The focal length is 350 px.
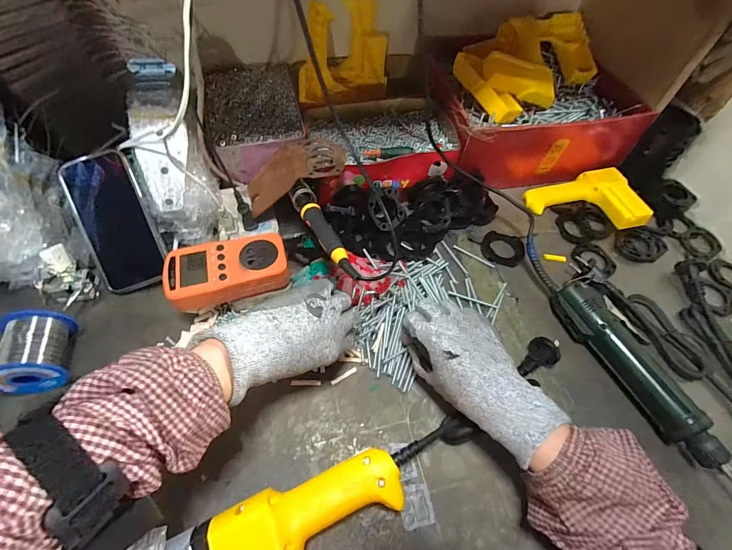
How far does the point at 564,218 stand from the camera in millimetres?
534

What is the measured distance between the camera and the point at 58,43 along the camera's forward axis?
43.8cm

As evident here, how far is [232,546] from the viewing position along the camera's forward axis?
0.264 metres

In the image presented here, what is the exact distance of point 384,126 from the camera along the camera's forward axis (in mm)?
551

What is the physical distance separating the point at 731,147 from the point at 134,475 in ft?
2.494

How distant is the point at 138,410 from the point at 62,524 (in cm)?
5.8

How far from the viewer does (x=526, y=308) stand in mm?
449

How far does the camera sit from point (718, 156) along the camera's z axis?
0.506 metres

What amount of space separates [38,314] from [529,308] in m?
0.552

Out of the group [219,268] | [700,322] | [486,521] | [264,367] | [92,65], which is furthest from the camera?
[92,65]

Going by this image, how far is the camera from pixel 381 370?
1.290ft

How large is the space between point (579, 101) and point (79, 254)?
0.745m

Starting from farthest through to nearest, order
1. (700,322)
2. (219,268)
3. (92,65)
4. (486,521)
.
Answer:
(92,65), (700,322), (219,268), (486,521)

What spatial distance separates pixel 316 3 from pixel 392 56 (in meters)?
0.153

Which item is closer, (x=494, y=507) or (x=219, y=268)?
(x=494, y=507)

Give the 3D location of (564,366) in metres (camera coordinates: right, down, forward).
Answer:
(0.226, 0.104, 0.403)

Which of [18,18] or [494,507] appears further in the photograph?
[18,18]

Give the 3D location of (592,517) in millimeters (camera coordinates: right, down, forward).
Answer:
(165, 177, 259)

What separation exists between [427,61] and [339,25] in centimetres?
15.1

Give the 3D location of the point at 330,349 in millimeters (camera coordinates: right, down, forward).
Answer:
(-33, 68, 325)

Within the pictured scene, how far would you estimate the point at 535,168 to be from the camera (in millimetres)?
542

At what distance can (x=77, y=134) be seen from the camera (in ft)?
1.654

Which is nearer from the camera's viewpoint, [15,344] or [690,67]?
[15,344]
